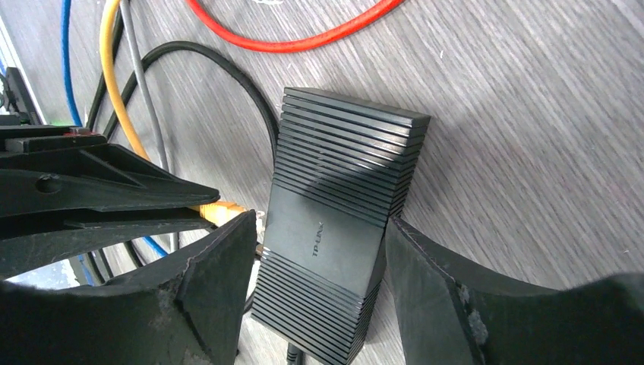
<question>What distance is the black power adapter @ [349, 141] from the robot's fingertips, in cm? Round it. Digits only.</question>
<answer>4</answer>
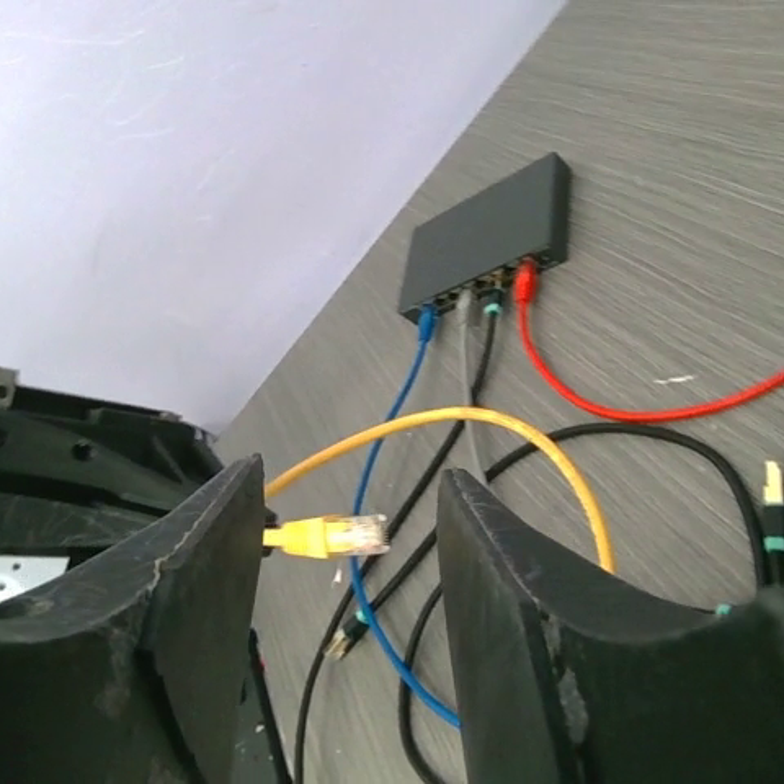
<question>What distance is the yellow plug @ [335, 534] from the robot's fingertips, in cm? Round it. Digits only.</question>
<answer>8</answer>
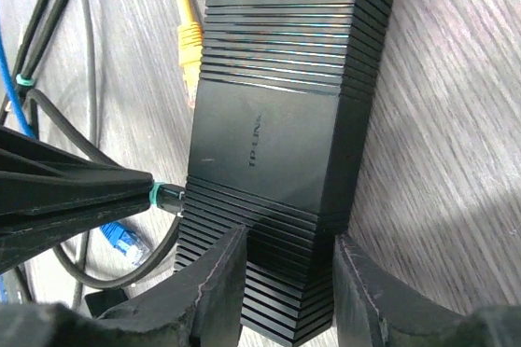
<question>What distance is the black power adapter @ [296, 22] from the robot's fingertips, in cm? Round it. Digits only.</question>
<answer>8</answer>
